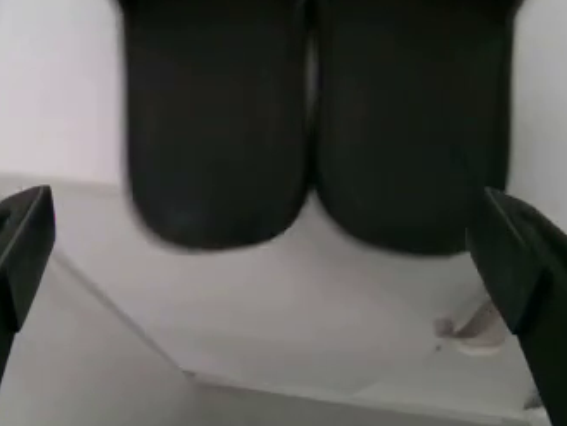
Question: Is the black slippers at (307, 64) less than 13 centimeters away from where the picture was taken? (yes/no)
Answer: No.

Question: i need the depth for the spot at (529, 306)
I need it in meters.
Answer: ~0.109 meters.

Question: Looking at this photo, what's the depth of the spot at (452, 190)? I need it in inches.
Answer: ~7.7 inches.

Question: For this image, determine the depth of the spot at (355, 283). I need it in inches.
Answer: ~10.8 inches.

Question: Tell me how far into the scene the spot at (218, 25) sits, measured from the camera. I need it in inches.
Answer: ~8.5 inches.

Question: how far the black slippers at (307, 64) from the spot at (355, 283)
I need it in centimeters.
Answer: ~11.1 centimeters.

